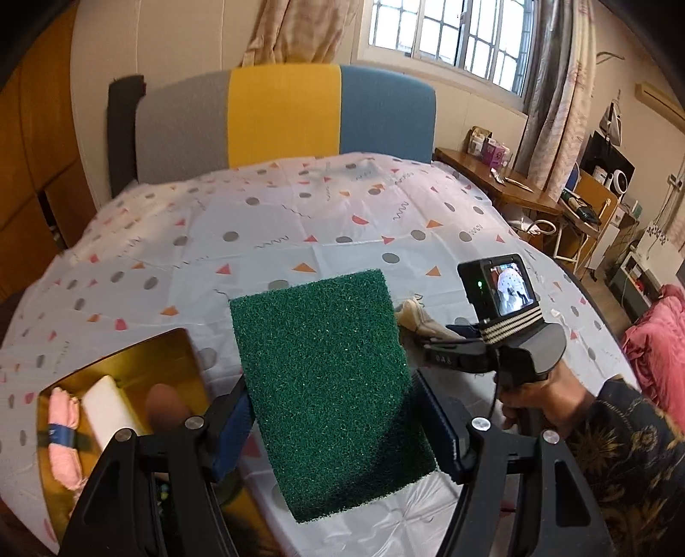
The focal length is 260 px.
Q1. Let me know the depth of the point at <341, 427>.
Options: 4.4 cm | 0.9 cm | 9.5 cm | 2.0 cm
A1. 9.5 cm

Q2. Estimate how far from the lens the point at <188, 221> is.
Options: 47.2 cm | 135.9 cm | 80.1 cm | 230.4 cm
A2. 47.2 cm

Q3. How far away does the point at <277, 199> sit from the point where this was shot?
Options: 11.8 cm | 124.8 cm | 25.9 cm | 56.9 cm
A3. 56.9 cm

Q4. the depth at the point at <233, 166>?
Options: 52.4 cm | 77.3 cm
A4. 77.3 cm

